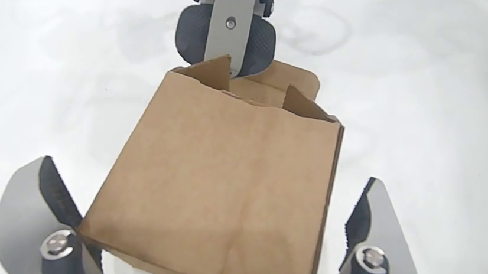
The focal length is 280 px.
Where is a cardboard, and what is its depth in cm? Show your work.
Position in the image: (214, 198)
Edges: (130, 136), (326, 208)
Size in pixels = sqrt((326 - 130)^2 + (208 - 136)^2) = 209 px
Actual size: about 7.8 cm
Depth = focal length * actual size / size in pixels = 280 * 7.8 / 209 = 10.4 cm
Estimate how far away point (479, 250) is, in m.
0.176
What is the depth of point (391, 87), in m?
0.238
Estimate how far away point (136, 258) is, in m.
0.089
